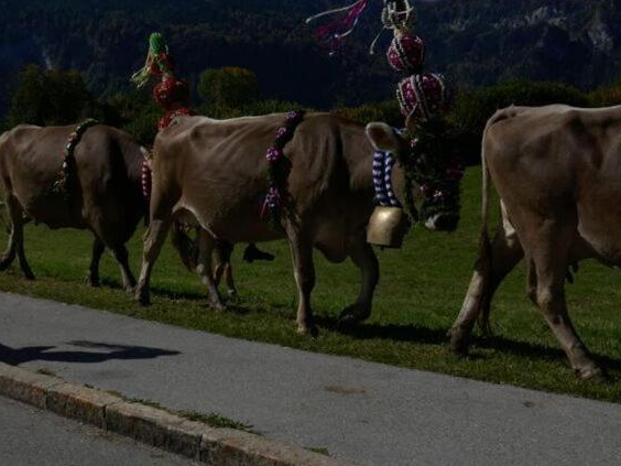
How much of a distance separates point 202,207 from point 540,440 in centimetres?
548

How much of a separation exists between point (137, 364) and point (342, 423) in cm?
237

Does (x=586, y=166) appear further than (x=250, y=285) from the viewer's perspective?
No

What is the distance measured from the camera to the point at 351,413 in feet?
21.2

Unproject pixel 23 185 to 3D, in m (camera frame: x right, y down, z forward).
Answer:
(-4.02, -0.66, 13.66)

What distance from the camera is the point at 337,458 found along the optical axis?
5445 mm

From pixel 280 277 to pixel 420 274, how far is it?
10.5ft

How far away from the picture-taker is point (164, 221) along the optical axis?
11244 mm

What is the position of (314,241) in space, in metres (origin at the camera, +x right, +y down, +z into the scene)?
(0.03, 0.08, 9.71)

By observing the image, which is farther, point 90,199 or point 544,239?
point 90,199

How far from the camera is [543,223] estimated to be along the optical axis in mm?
7433

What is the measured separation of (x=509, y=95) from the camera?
46399 millimetres

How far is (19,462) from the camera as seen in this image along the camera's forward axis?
573 cm

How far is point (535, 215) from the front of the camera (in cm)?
745

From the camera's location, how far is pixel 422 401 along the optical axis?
6.74 m

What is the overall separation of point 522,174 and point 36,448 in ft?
12.9

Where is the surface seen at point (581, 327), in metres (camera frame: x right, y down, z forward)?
(2.89, 1.00, 10.89)

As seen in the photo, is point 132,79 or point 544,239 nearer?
point 544,239

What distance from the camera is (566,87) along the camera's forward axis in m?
47.1

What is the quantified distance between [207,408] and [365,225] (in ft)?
11.5

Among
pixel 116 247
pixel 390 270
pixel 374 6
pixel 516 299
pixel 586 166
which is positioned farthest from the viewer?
pixel 390 270

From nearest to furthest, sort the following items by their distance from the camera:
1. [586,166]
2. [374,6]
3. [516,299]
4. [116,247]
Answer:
[586,166] < [374,6] < [116,247] < [516,299]

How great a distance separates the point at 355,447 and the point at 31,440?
206 centimetres
